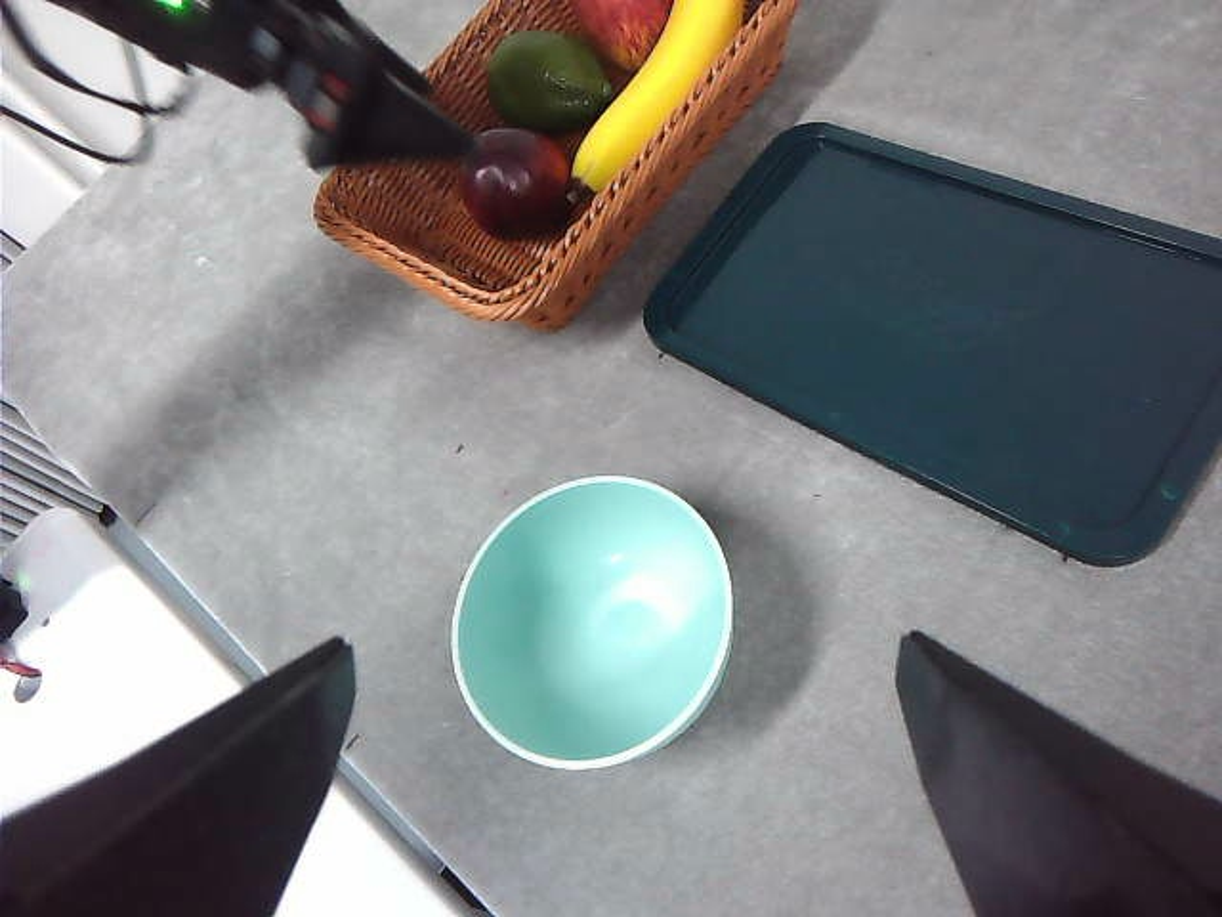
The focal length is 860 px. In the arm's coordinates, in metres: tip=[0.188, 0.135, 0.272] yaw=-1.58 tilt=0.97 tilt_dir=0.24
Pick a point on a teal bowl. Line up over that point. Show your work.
Teal bowl: pixel (594, 619)
Where the gripper would land: (854, 871)
Offset right in the image ≈ -0.103 m
Offset up in the image ≈ 0.108 m
Image right, in the arm's axes = (cos(yaw), sin(yaw)) = (cos(-1.58), sin(-1.58)) = (-0.009, -1.000)
Image up, in the arm's axes = (-sin(yaw), cos(yaw)) = (1.000, -0.009)
Move = offset right · image right + offset up · image up = -0.103 · (-0.009, -1.000) + 0.108 · (1.000, -0.009) = (0.109, 0.102) m
New position = tip + move = (0.188, 0.135) + (0.109, 0.102) = (0.297, 0.237) m
Length of the move = √(0.109² + 0.102²) = 0.149 m
Lined up before the move (within 0.02 m)? 0.149 ≥ 0.02, so no
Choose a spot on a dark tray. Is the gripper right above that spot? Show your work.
Dark tray: pixel (955, 325)
Where the gripper would land: (854, 871)
Offset right in the image ≈ 0.080 m
Offset up in the image ≈ 0.230 m
Image right, in the arm's axes = (cos(yaw), sin(yaw)) = (cos(-1.58), sin(-1.58)) = (-0.009, -1.000)
Image up, in the arm's axes = (-sin(yaw), cos(yaw)) = (1.000, -0.009)
Move = offset right · image right + offset up · image up = 0.080 · (-0.009, -1.000) + 0.230 · (1.000, -0.009) = (0.229, -0.082) m
New position = tip + move = (0.188, 0.135) + (0.229, -0.082) = (0.417, 0.053) m
Length of the move = √(0.229² + (-0.082)²) = 0.243 m
Lined up (within 0.02 m)? 0.243 ≥ 0.02, so no
